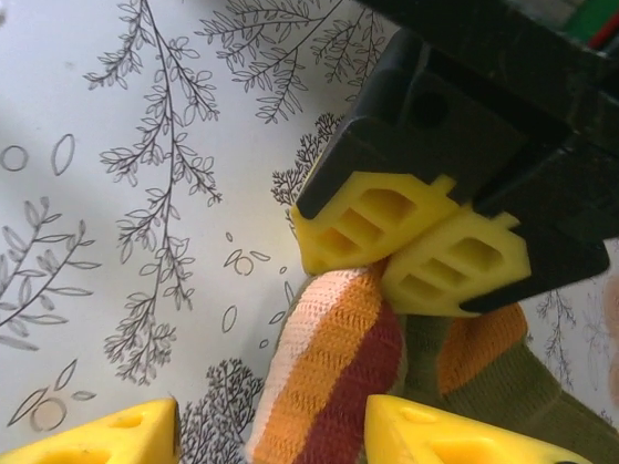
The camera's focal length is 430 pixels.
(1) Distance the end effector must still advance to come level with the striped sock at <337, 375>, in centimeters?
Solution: 1.0 centimeters.
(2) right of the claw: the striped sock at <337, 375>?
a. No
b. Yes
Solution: b. Yes
